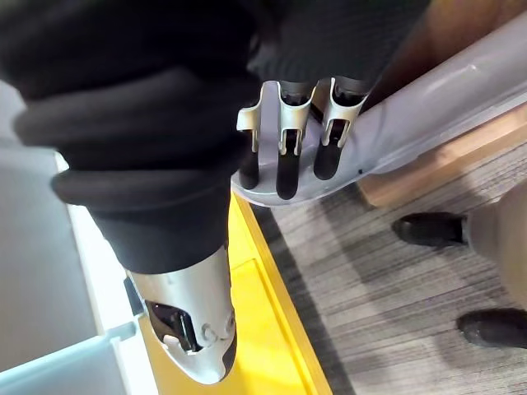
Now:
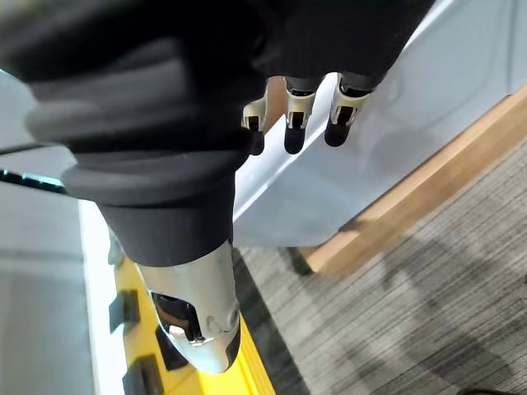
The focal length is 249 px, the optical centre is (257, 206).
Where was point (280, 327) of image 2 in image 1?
[291, 247]
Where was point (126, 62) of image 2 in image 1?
on the gripper
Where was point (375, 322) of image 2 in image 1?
[401, 253]
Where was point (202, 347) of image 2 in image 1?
on the gripper
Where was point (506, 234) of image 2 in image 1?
out of view
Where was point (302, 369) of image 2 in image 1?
[310, 285]
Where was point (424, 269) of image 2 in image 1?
[473, 208]
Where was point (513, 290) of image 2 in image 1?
out of view
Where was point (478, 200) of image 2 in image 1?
out of view
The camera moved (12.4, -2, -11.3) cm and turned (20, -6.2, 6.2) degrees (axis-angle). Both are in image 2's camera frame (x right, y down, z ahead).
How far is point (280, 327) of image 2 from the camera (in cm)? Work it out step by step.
In image 1: (291, 247)
Lens distortion: small
Without the rotation = (291, 247) rotated by (-20, 6.2, -6.2) degrees = (336, 342)
Parallax in x = 336 − 280 = 56 px
Pixels from centre = 336 − 257 = 79 px
Depth = (focal length × move right − pixels from centre × move ahead) / parallax = (249 × 12.4 − 79 × (-11.3)) / 56 = (3087.6 − (-892.7)) / 56 = 3980.3 / 56 = 71.1 cm
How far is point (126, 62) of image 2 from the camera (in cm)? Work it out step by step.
In image 1: it moves with the camera, so can't triangulate
Depth ≈ 4.2 cm
